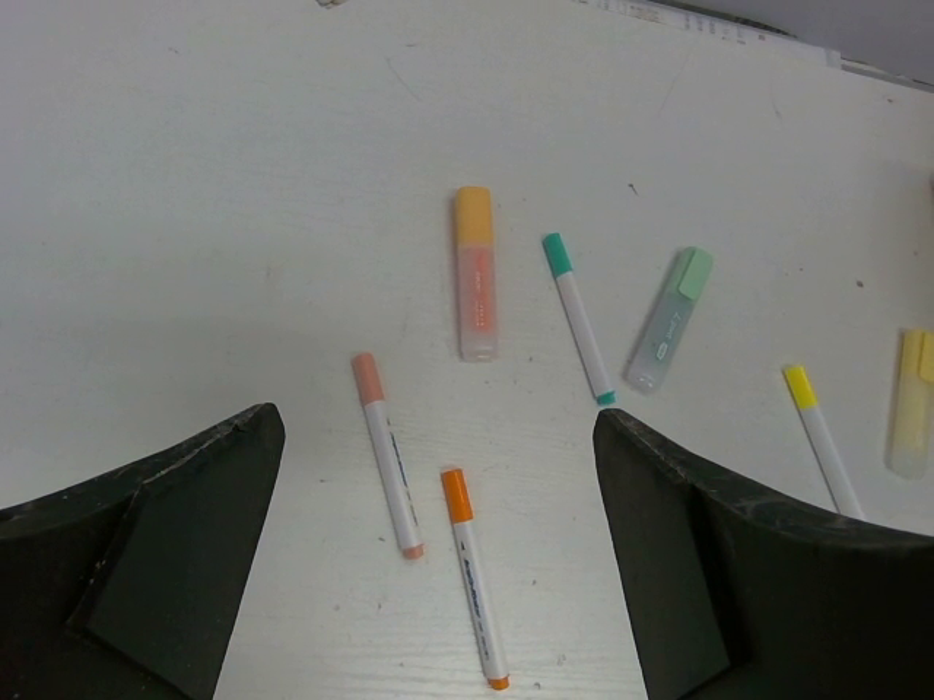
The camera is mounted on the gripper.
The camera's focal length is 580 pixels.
What's the biggest dimension of the orange highlighter at (472, 203)?
Answer:
approximately 11.7 centimetres
Planning a pinch grasp on the orange highlighter at (472, 203): how wide is it?
Answer:
approximately 2.4 centimetres
What distance separates the orange highlighter at (472, 203) from the green highlighter at (692, 269)?
Answer:
approximately 16.4 centimetres
Quick one: depth of the green highlighter at (692, 269)?
Answer:
approximately 40.6 centimetres
Compute the depth of the orange highlighter at (472, 203) in camera coordinates.
Answer:
approximately 38.0 centimetres
